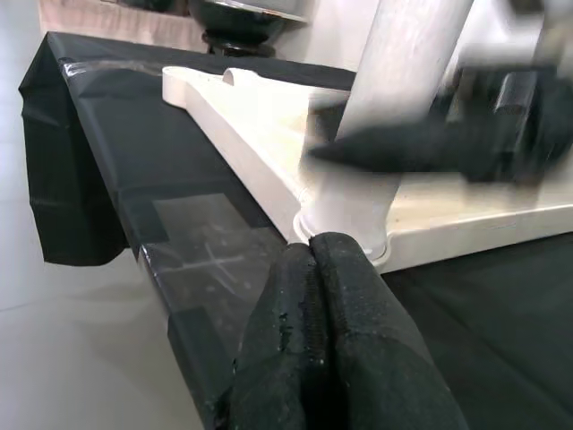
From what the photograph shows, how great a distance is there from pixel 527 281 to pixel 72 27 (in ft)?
3.920

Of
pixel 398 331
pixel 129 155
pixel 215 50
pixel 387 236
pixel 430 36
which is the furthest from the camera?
pixel 215 50

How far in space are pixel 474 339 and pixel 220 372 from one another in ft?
0.470

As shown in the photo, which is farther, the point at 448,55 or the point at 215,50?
the point at 215,50

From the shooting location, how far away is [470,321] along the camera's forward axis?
0.702 feet

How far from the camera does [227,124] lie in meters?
0.299

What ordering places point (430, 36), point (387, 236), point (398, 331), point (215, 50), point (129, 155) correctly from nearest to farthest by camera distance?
point (398, 331) → point (430, 36) → point (387, 236) → point (129, 155) → point (215, 50)

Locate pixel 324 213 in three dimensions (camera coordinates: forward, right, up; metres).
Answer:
(0.190, 0.018, -0.001)

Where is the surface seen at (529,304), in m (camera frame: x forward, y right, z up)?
(0.241, 0.161, -0.062)

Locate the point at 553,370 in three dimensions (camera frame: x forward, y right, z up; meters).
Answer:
(0.195, 0.143, -0.086)

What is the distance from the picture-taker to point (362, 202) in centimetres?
17.5

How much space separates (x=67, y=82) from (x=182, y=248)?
332 millimetres

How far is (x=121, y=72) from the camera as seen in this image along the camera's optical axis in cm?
43.9

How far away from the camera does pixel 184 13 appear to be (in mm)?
1149

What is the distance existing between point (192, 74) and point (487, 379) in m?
0.378

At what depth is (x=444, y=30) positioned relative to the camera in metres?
0.137

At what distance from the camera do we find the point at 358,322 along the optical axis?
61 millimetres

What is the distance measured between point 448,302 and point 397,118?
5.32 inches

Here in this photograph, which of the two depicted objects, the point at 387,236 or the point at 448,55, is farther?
the point at 387,236

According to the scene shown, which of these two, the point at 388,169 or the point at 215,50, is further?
the point at 215,50

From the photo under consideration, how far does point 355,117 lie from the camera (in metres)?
0.160

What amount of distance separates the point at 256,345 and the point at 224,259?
0.144 meters

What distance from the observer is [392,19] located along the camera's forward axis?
0.466 feet
